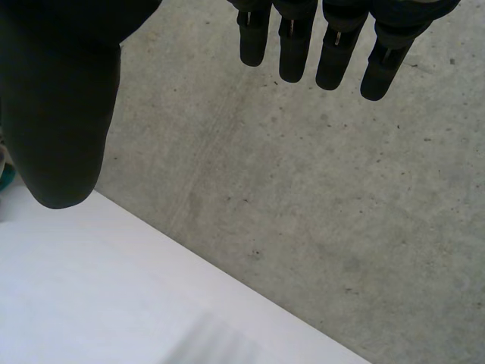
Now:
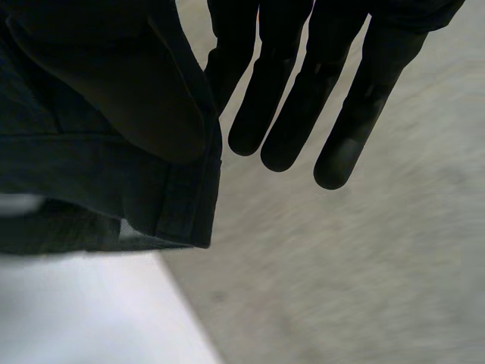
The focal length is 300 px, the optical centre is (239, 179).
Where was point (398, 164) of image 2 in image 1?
[360, 72]
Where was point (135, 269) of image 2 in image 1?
[174, 263]
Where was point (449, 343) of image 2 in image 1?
[457, 200]
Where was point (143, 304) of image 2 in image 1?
[197, 286]
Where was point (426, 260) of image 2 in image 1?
[415, 142]
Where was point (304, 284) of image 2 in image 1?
[324, 209]
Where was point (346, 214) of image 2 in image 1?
[334, 134]
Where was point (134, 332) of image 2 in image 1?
[203, 309]
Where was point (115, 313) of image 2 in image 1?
[180, 301]
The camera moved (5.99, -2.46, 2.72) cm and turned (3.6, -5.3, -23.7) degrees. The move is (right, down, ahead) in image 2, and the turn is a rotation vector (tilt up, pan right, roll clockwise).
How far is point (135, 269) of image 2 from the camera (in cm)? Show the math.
Same point in image 1: (174, 263)
Lens distortion: small
Without the rotation = (174, 263) rotated by (-3.6, 5.3, 23.7) degrees = (169, 253)
Shift in x = 169 − 135 = 34 px
Pixels from centre = 169 − 239 = -70 px
Depth = (focal length × move right − pixels from centre × move ahead) / shift = (300 × 5.99 − (-70) × 2.72) / 34 = (1797 − (-190.4)) / 34 = 1987.4 / 34 = 58.5 cm
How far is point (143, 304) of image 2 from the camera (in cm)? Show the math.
Same point in image 1: (197, 286)
Lens distortion: small
Without the rotation = (197, 286) rotated by (-3.6, 5.3, 23.7) degrees = (180, 285)
Shift in x = 180 − 143 = 37 px
Pixels from centre = 180 − 239 = -59 px
Depth = (focal length × move right − pixels from centre × move ahead) / shift = (300 × 5.99 − (-59) × 2.72) / 37 = (1797 − (-160.48)) / 37 = 1957.48 / 37 = 52.9 cm
